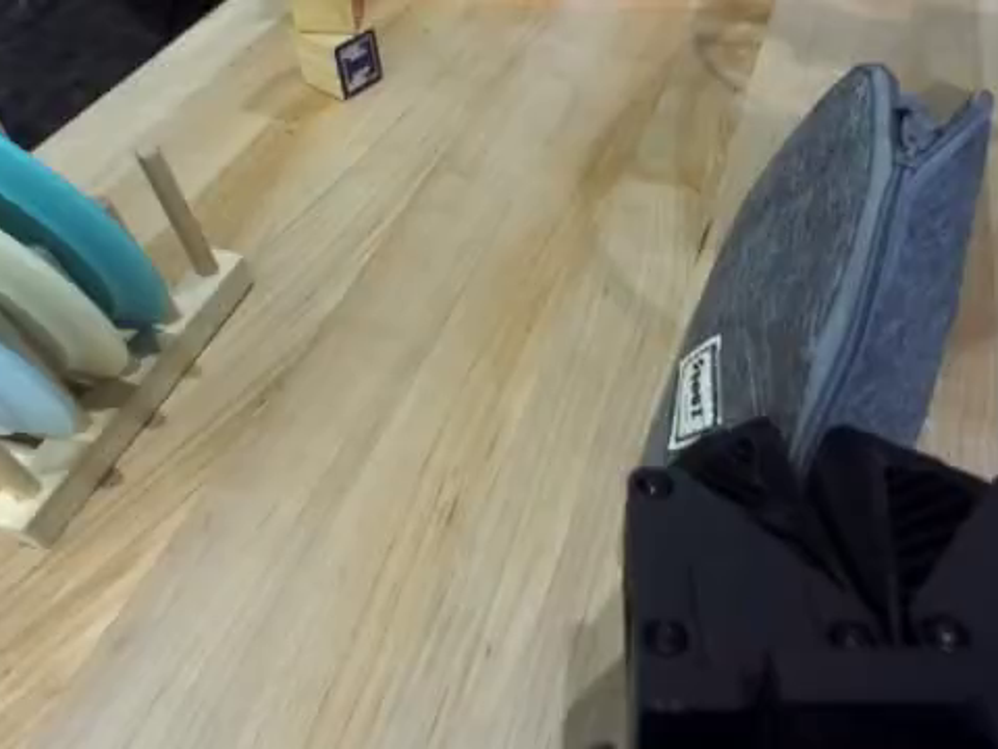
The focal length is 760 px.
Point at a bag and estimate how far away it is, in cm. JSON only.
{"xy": [822, 319], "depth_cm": 21.3}
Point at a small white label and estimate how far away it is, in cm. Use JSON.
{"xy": [697, 415], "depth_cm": 22.9}
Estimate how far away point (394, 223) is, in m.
0.345
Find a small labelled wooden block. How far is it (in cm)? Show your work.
Location: (337, 55)
Edges: (299, 67), (382, 63)
Size in the image = √((382 − 299)² + (67 − 63)²) = 83 px
Actual size ≈ 4.2 cm
Depth = focal length × actual size ÷ size in the image = 760 × 4.2 ÷ 83 = 38.5 cm
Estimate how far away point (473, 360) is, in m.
0.300
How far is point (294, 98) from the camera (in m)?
0.397
